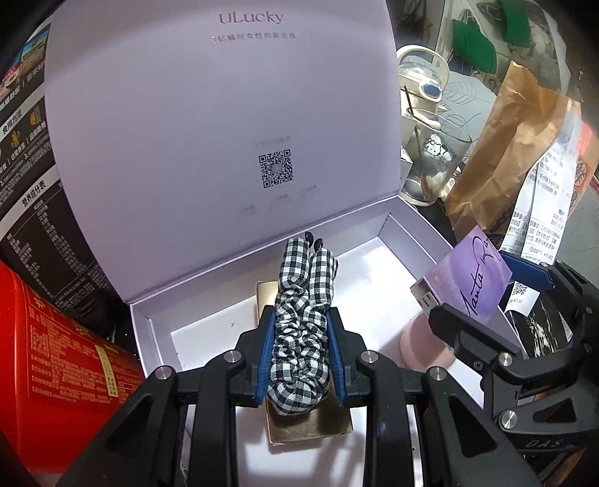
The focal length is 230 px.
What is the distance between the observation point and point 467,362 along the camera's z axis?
0.232 feet

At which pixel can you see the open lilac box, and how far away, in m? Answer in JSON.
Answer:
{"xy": [415, 239], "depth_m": 0.181}

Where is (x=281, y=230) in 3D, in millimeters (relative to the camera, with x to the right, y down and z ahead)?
(-10, -14, 140)

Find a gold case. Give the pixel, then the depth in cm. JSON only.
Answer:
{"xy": [307, 423], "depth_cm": 9.5}

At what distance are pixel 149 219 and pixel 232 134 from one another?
58 mm

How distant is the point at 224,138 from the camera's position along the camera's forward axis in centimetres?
9.6

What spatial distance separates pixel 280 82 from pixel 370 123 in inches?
2.71

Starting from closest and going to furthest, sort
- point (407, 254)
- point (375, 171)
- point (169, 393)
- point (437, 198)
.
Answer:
point (169, 393) → point (375, 171) → point (407, 254) → point (437, 198)

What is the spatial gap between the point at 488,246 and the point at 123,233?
0.228 m

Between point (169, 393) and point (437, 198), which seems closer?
point (169, 393)

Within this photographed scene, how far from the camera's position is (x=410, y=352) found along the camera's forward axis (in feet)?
0.456

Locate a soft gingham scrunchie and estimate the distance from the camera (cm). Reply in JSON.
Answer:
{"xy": [301, 322], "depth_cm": 10.5}

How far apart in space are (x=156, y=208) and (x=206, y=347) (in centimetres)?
10.5

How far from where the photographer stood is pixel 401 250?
19.9 cm

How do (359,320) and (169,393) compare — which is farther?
(359,320)

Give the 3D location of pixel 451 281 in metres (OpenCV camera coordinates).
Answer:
(0.083, 0.015, 0.104)

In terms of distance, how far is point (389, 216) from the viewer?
0.645ft

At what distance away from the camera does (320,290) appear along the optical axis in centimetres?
11.6

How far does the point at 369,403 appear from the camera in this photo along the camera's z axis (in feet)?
0.198

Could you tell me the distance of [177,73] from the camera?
0.068 m
